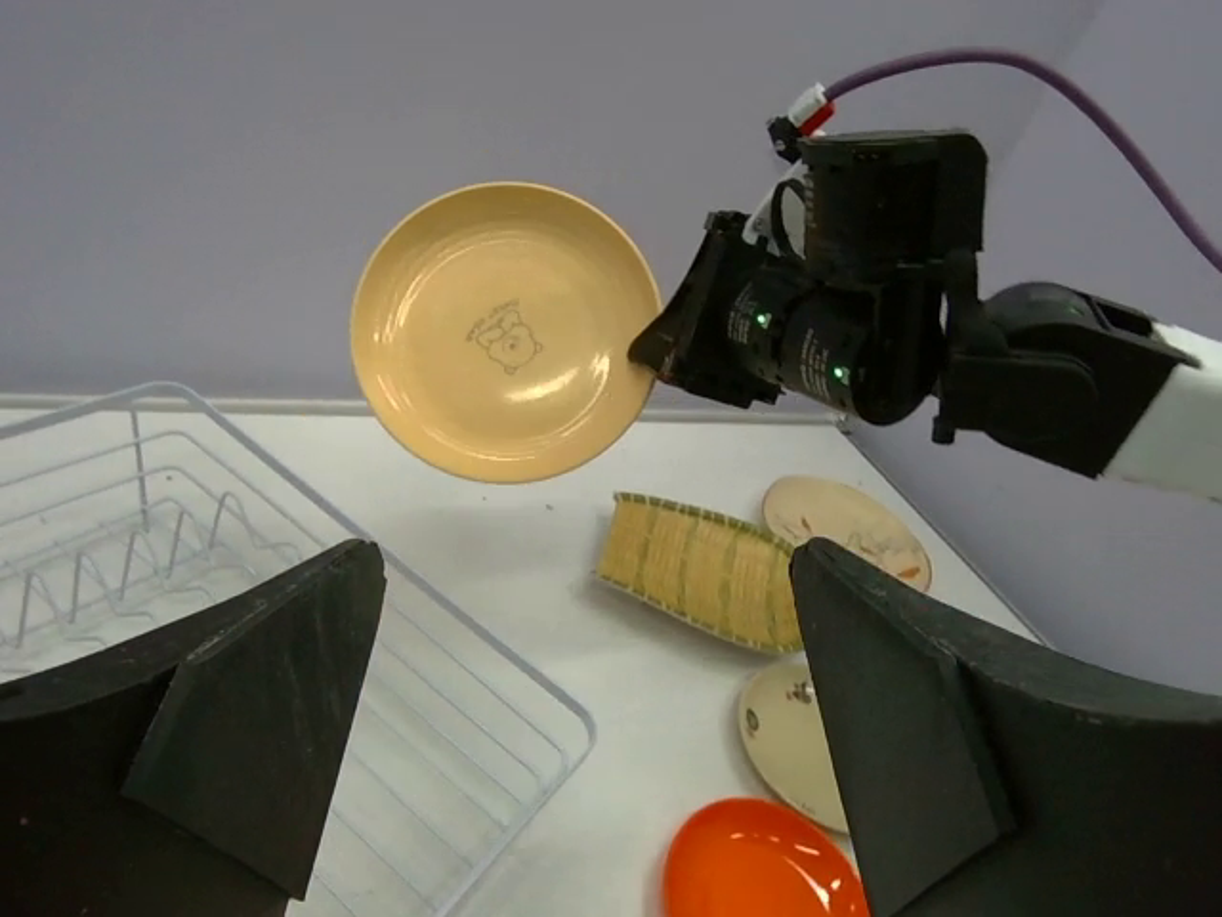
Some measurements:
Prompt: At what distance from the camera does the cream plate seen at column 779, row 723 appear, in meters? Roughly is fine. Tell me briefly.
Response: 0.61 meters from the camera.

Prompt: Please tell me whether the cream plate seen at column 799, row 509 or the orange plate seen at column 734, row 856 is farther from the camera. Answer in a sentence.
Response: The cream plate is deeper.

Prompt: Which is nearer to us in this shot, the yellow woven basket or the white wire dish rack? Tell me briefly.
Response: Should be the white wire dish rack.

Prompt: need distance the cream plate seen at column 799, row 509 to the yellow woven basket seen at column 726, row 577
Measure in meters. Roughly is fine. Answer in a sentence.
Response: That's roughly 0.18 meters.

